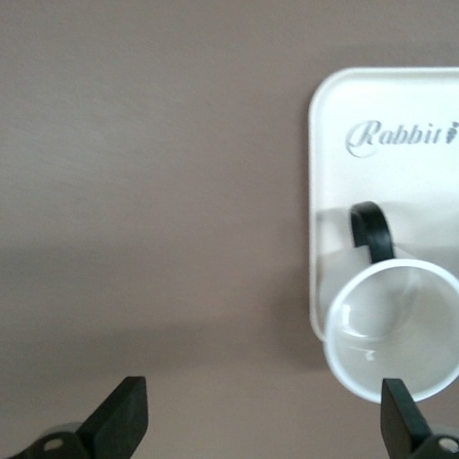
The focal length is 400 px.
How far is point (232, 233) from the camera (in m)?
0.320
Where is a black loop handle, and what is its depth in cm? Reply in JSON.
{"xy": [371, 232], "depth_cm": 25.1}
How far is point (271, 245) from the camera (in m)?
0.323
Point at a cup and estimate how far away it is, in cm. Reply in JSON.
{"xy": [398, 316], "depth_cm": 33.1}
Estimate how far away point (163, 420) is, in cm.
34.9
